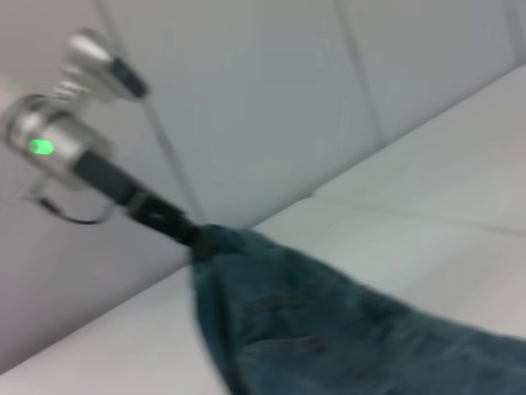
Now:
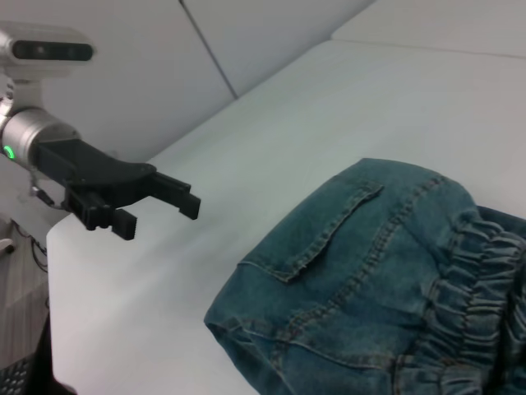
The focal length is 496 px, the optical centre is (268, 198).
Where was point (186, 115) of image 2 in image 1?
[175, 254]
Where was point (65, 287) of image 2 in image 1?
out of view
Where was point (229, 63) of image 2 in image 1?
[226, 205]
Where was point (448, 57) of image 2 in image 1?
[452, 219]
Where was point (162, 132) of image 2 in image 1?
[147, 270]
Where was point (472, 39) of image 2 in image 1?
[475, 203]
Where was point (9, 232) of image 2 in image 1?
out of view
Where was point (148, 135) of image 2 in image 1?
[132, 273]
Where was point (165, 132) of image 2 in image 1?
[151, 271]
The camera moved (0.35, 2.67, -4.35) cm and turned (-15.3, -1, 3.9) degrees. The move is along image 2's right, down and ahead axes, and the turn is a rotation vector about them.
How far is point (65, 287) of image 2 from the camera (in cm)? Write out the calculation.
Match in image 1: out of view, so can't triangulate
Depth ≈ 63.7 cm
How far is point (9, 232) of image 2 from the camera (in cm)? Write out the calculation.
Match in image 1: out of view, so can't triangulate
Depth ≈ 305.5 cm
